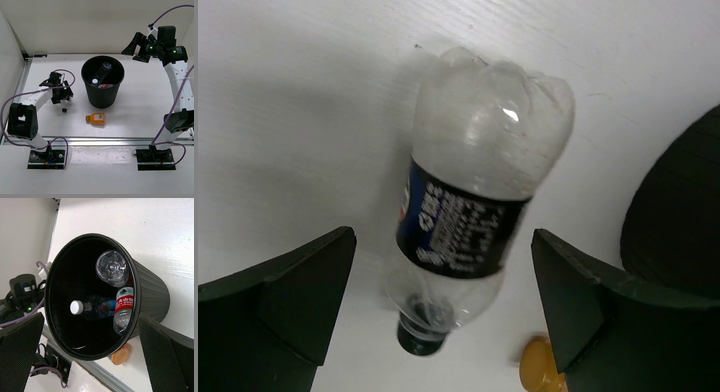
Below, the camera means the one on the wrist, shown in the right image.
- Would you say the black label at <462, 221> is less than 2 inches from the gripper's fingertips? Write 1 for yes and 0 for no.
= 1
